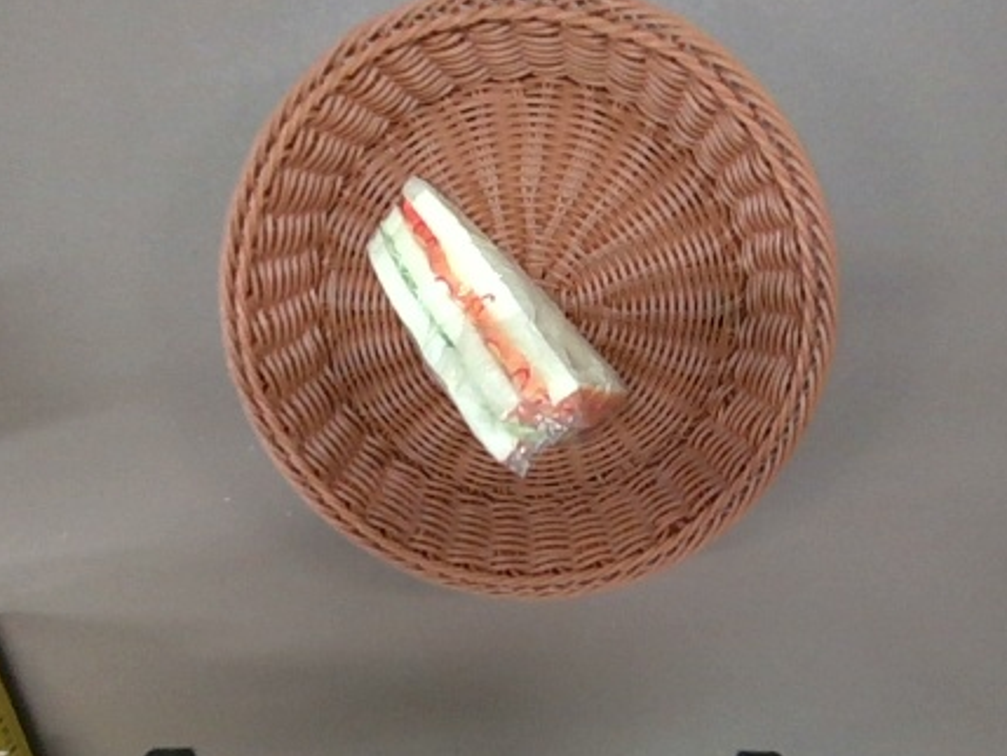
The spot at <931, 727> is 0 in above the tabletop.
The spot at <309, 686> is 0 in above the tabletop.
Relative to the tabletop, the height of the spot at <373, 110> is 1 in.
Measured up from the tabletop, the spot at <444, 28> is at 2 in.
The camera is 19 in above the tabletop.
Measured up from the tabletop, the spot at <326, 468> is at 2 in.
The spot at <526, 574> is 2 in above the tabletop.
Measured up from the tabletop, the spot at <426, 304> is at 3 in.
